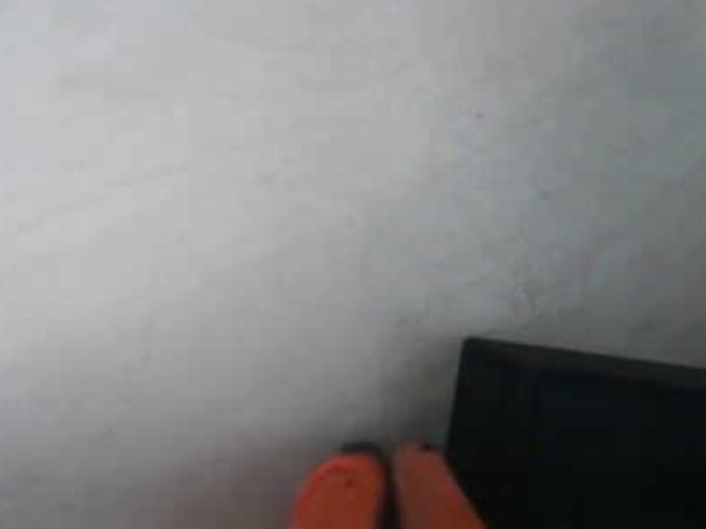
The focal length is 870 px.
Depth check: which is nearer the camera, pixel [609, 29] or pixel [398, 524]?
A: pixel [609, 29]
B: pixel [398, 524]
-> B
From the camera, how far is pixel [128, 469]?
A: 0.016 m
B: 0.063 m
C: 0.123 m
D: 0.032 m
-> C
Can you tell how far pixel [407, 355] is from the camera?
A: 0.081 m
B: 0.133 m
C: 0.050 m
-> B
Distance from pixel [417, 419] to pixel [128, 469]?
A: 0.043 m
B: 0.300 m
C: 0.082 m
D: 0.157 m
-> A
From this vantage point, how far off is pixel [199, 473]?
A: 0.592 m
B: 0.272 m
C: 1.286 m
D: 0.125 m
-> D
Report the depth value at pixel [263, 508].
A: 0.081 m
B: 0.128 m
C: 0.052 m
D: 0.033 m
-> B
